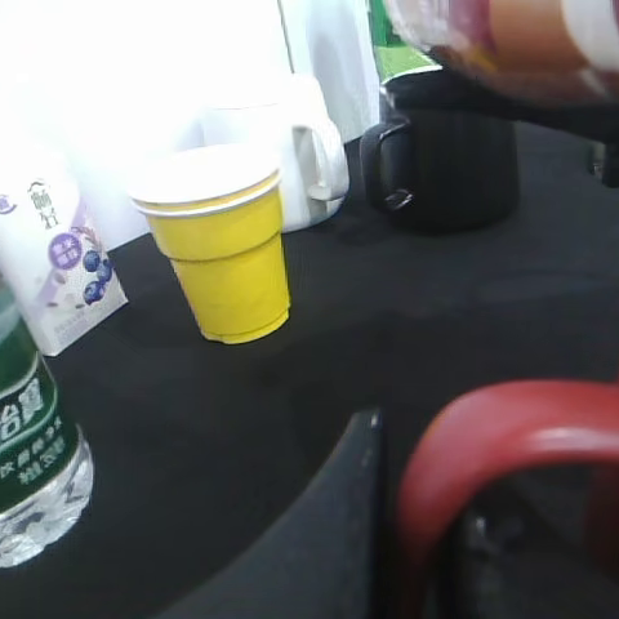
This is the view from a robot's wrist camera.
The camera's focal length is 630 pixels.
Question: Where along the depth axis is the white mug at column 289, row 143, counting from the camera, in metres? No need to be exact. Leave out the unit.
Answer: 0.41

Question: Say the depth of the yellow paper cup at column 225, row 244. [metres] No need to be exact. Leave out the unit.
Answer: 0.29

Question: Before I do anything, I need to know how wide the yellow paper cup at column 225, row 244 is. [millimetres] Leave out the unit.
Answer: 56

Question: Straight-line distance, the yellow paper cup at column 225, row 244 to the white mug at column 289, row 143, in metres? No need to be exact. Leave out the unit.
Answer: 0.14

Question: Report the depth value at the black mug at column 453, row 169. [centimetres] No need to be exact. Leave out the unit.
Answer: 38

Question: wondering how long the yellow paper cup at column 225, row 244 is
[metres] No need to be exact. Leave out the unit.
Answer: 0.10

